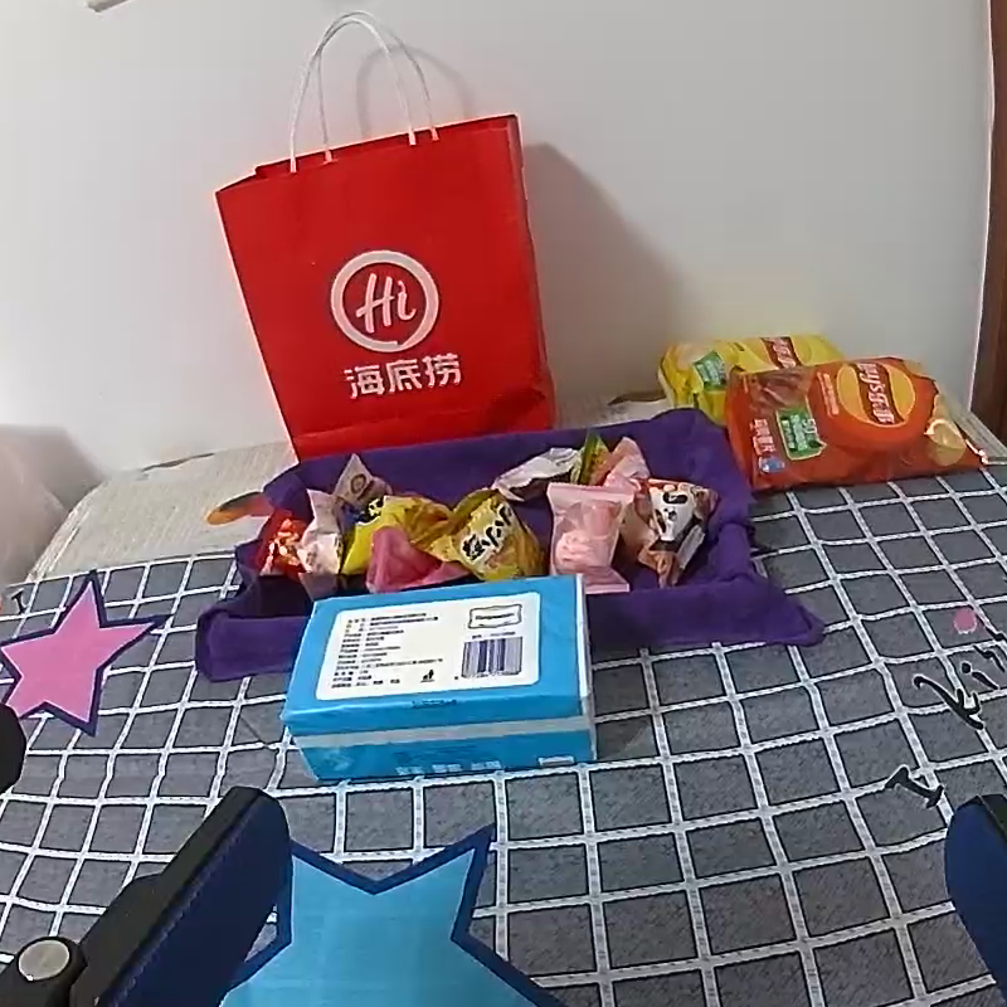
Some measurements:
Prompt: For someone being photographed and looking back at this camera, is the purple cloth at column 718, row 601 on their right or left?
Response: Left

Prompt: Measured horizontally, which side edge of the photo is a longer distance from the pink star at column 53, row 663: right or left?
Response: Right

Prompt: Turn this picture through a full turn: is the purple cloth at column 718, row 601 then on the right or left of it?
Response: Right

